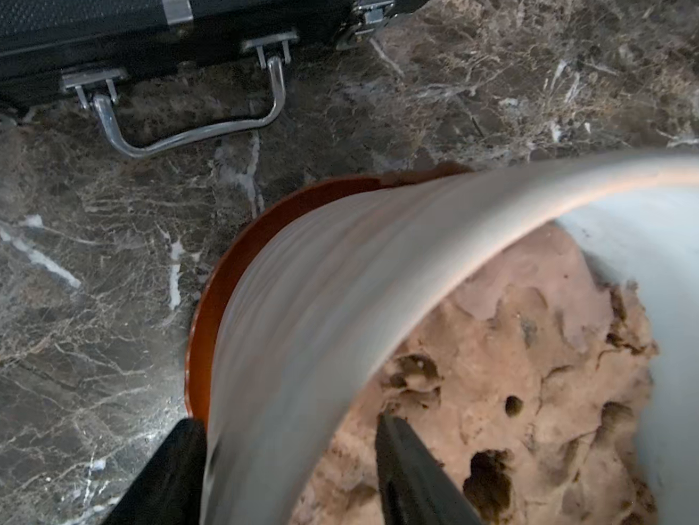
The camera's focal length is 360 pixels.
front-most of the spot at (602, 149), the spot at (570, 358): the spot at (570, 358)
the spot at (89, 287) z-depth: 19.0 centimeters
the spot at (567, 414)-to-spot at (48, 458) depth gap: 3.2 centimeters
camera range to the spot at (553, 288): 15.4 centimeters
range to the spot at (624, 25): 31.1 centimeters
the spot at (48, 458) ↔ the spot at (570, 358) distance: 27.3 centimeters
